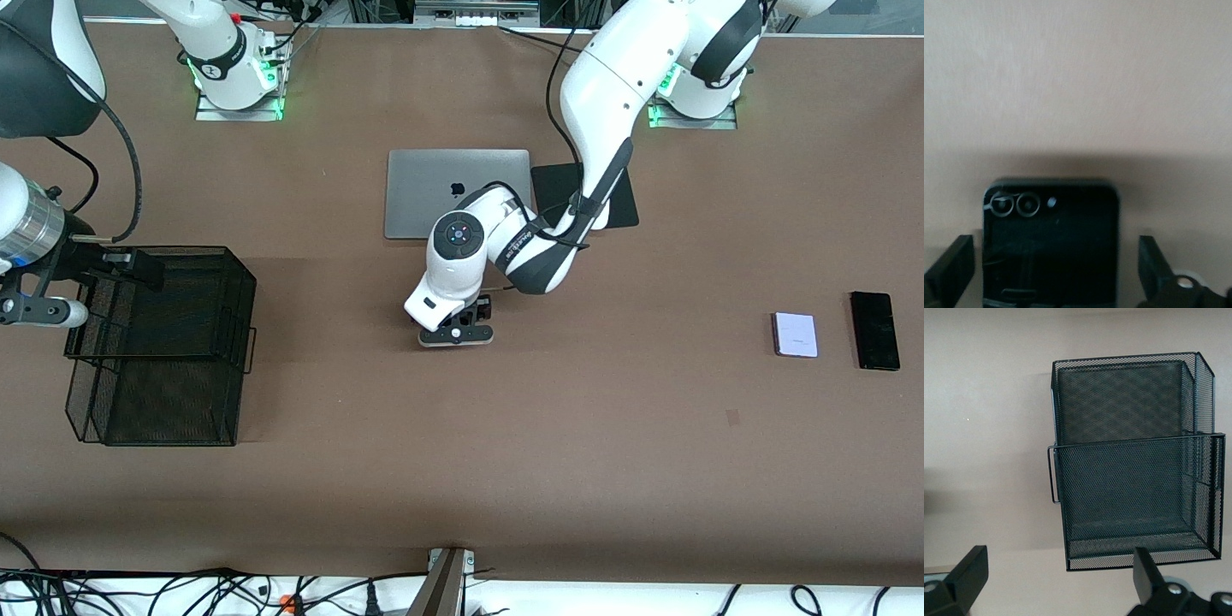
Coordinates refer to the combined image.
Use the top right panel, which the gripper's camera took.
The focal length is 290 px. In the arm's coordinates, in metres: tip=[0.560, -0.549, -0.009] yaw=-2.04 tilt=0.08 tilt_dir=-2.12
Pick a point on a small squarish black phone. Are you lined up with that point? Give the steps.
Small squarish black phone: at (1051, 227)
Going straight down, the gripper lands at: (1056, 242)
Gap right in the picture ~ -0.002 m
Gap up in the picture ~ 0.022 m
Picture right, in the arm's axes = (cos(yaw), sin(yaw)) = (cos(-2.04), sin(-2.04)) = (-0.452, -0.892)
Picture up, in the arm's axes = (-sin(yaw), cos(yaw)) = (0.892, -0.452)
Move = gap right * picture right + gap up * picture up = -0.002 * (-0.452, -0.892) + 0.022 * (0.892, -0.452) = (0.021, -0.008) m
Goal = tip + move = (0.560, -0.549) + (0.021, -0.008) = (0.581, -0.557) m
Distance to move = sqrt(0.021**2 + (-0.008)**2) = 0.022 m
Lined up (within 0.02 m)? 0.022 >= 0.02, so no
